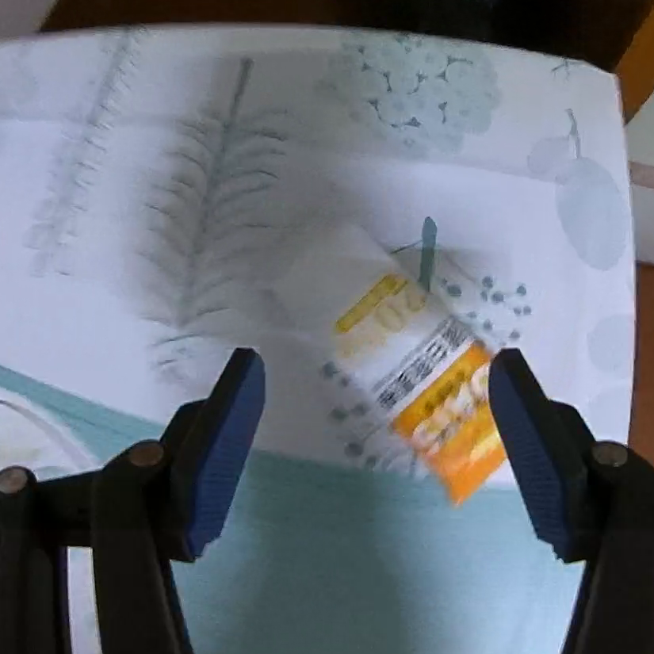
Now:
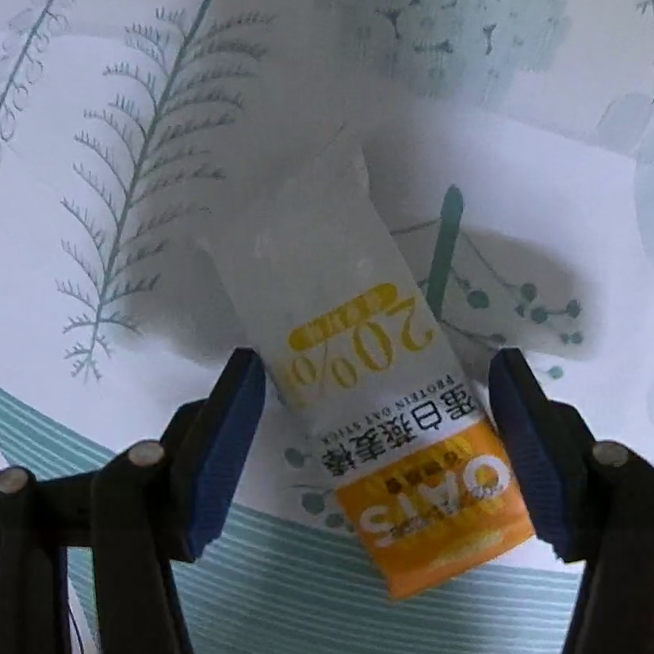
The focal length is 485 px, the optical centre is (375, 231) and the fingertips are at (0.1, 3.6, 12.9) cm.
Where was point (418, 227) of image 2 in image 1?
[407, 247]
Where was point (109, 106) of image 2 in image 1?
[172, 181]
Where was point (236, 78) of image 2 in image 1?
[268, 156]
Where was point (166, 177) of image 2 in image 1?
[224, 229]
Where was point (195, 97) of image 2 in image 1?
[239, 171]
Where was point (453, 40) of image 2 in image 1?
[418, 117]
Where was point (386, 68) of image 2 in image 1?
[373, 140]
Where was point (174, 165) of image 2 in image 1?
[229, 220]
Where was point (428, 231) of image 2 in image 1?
[414, 249]
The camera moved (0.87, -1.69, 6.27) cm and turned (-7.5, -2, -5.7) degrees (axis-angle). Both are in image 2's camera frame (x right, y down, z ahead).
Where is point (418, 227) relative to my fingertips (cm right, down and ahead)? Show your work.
Match in image 1: (407, 247)
Lens distortion: small
Corrected for the turn = (407, 247) rotated by (7.5, 2, 5.7) degrees = (426, 187)
Shift in y = 187 - 227 = -40 px
Pixels from centre = 187 - 231 = -44 px
Depth = (focal length · move down - pixels from centre · move ahead) / shift = (485 · (-1.69) - (-44) · 6.27) / (-40) = (-819.65 - (-275.88)) / (-40) = -543.77 / (-40) = 13.6 cm
Right of the camera = (x - centre x) · depth / focal length = (418 - 375) · 13.6 / 485 = 1.2 cm
Down from the camera = (y - centre y) · depth / focal length = (227 - 231) · 13.6 / 485 = -0.1 cm
Offset = (right, down, depth) - fingertips = (1.2, -0.1, 13.6) - (0.1, 3.6, 12.9) = (1.1, -3.7, 0.7) cm
Between the fingers? no
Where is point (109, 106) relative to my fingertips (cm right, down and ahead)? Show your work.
Match in image 1: (172, 181)
Lens distortion: too large to triangulate
Depth by eye ≈ 14.6 cm
Right of the camera ≈ -9.2 cm
Down from the camera ≈ -4.3 cm
Offset = (right, down, depth) - fingertips = (-9.2, -4.3, 14.6) - (0.1, 3.6, 12.9) = (-9.3, -7.9, 1.7) cm
Between the fingers? no
